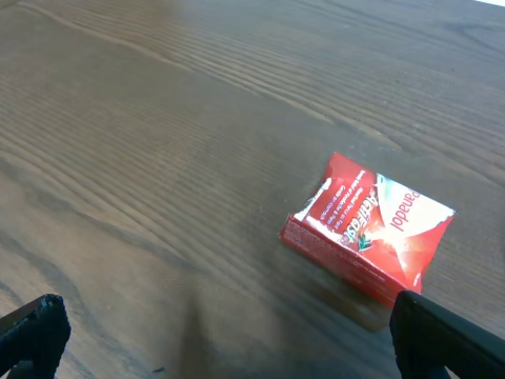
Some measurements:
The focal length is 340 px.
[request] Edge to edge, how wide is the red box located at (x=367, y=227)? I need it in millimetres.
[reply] about 76 millimetres
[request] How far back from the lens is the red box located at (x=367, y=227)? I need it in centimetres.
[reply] about 20.3 centimetres
